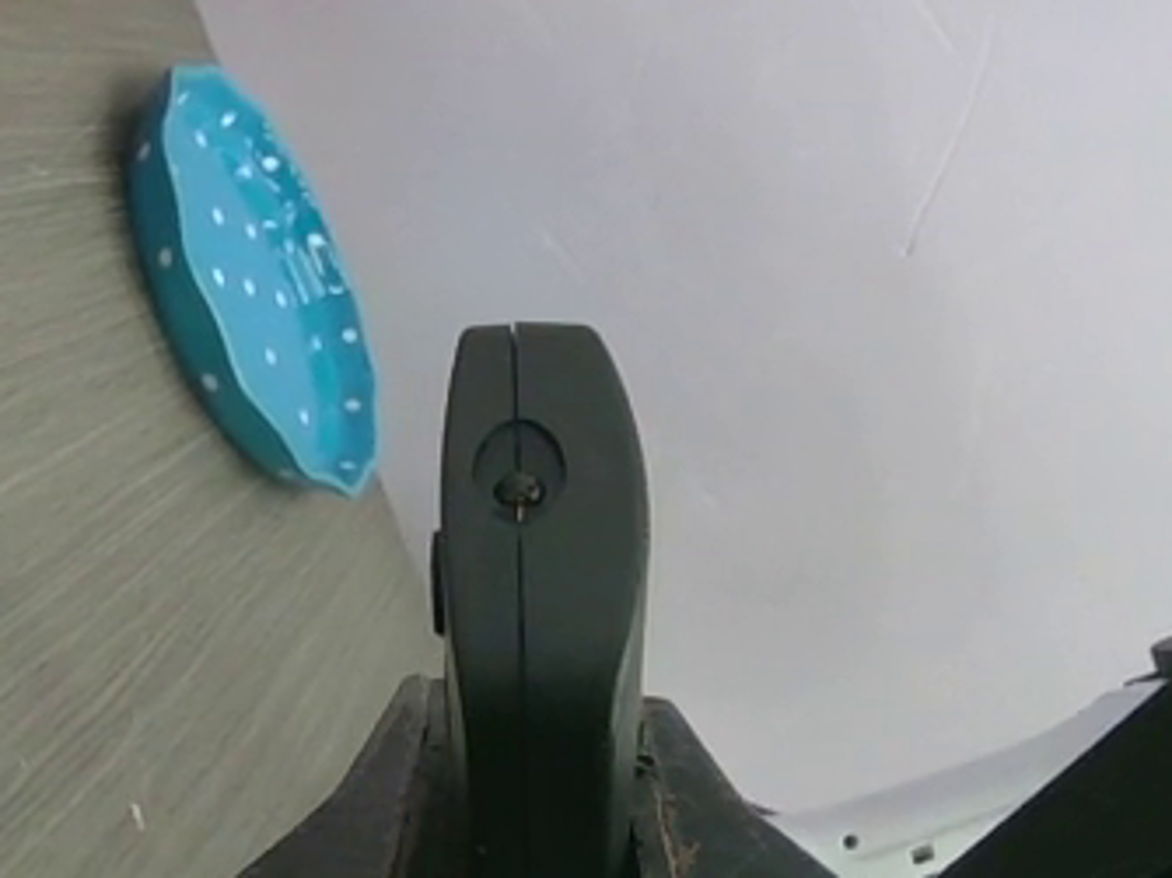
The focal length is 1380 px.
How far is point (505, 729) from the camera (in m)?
0.094
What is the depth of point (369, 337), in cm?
76.4
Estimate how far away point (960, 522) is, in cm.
78.2
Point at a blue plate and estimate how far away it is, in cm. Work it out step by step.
Location: (236, 243)
Endpoints: (170, 75), (323, 485)
Size in the image = √((323 - 170)² + (485 - 75)²) = 438 px
Real size ≈ 18.2 cm
Distance from the camera = focal length × real size / size in the image = 1380 × 18.2 / 438 = 57.3 cm
